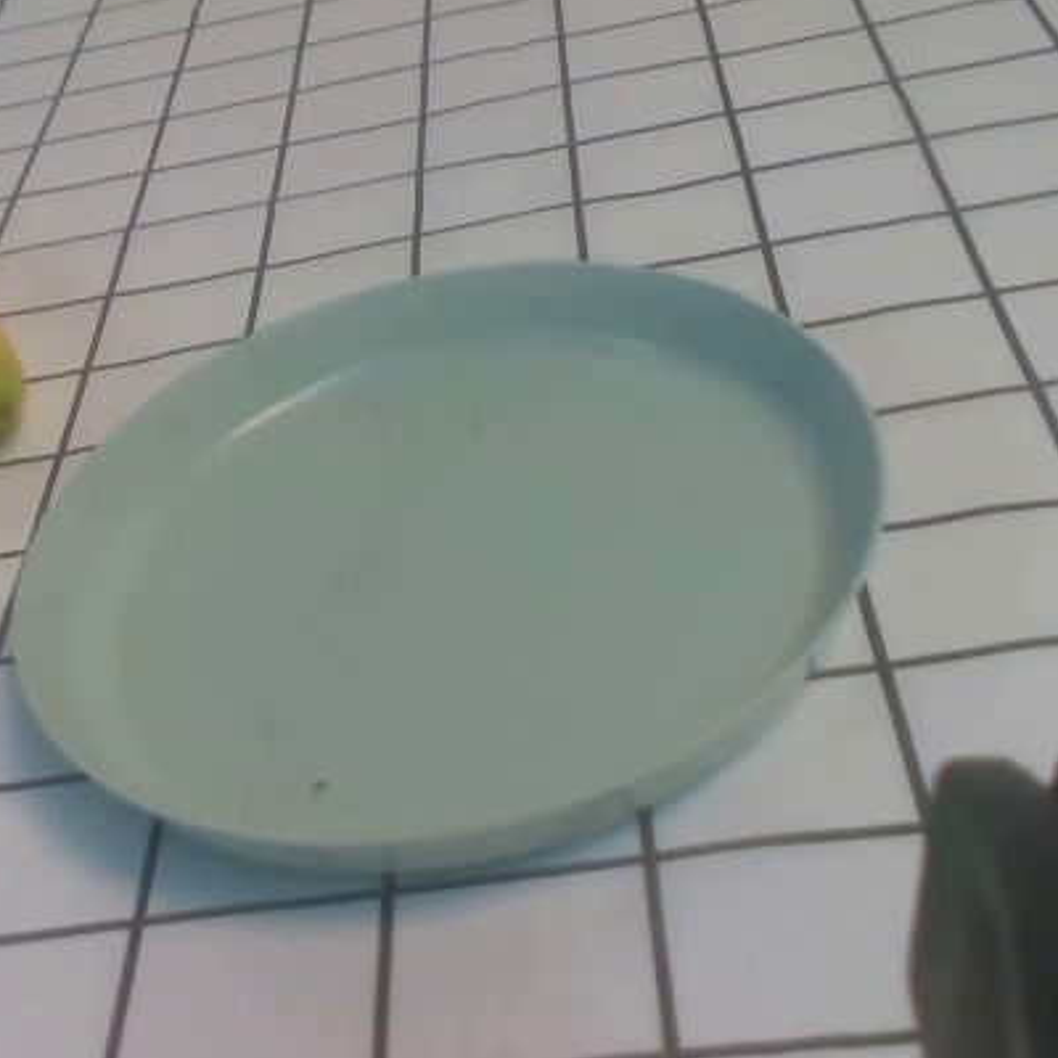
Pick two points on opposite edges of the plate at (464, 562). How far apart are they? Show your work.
Physical span: about 17.9 cm
Opposite edges: (23, 678), (880, 464)
Span in pixels = sqrt((880 - 23)^2 + (678 - 464)^2) = 883 px
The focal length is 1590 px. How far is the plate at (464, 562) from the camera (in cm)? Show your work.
Depth = focal length * physical span / span in pixels = 1590 * 17.9 / 883 = 32.2 cm
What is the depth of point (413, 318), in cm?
40.5
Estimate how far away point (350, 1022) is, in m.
0.27
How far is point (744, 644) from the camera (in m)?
0.31
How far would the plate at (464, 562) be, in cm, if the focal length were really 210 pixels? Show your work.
Depth = focal length * physical span / span in pixels = 210 * 17.9 / 883 = 4.3 cm
